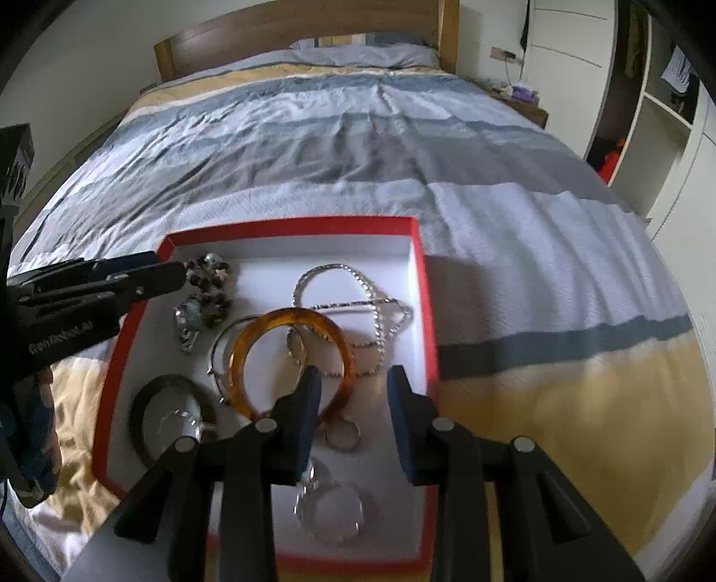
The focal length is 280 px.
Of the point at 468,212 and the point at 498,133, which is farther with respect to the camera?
the point at 498,133

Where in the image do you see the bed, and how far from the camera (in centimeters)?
(515, 224), 21.8 centimeters

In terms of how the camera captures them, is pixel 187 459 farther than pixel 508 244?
No

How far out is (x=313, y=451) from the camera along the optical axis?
13.6 centimetres

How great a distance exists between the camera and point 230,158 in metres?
0.335

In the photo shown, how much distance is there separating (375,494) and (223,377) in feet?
0.385

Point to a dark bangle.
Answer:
(152, 417)

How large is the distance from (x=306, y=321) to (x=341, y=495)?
0.341ft

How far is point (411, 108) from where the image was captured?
44.9cm

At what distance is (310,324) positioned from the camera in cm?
16.4

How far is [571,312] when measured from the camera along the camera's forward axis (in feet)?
0.528

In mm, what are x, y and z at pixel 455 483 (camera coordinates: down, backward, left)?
(44, -52, -25)

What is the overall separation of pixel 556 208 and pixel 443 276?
0.185 meters

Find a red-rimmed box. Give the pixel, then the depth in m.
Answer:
[421, 277], 0.154 m

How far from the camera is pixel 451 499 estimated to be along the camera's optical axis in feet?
0.156

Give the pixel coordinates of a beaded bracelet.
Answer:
(208,286)

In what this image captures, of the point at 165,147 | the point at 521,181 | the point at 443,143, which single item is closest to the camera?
the point at 521,181

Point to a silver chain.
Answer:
(358,304)

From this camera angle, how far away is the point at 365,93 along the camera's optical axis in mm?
534

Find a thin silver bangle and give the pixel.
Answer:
[222, 349]

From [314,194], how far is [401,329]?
6.30 inches

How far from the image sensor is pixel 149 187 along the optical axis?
324mm

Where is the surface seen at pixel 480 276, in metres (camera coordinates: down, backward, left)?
(-0.019, -0.188, -0.094)
